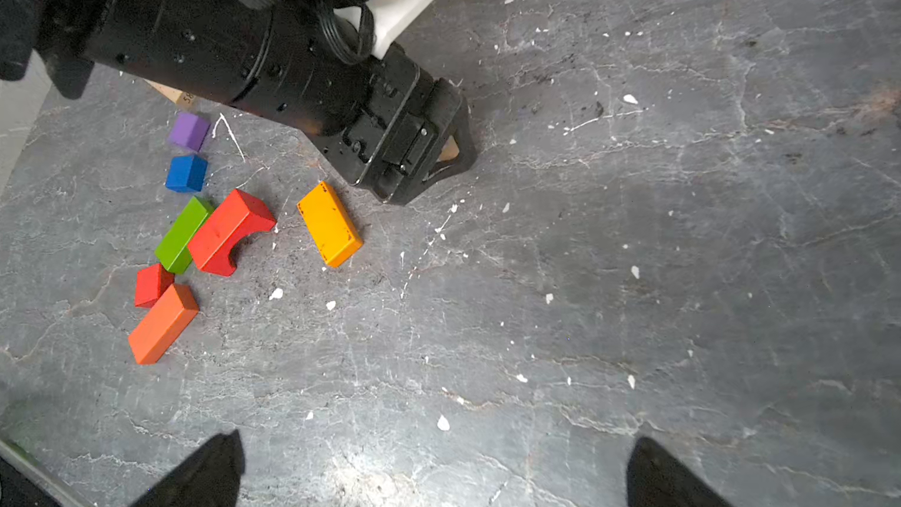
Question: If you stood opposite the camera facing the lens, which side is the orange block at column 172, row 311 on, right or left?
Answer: right

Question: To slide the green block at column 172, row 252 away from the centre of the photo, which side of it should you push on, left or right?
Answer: right

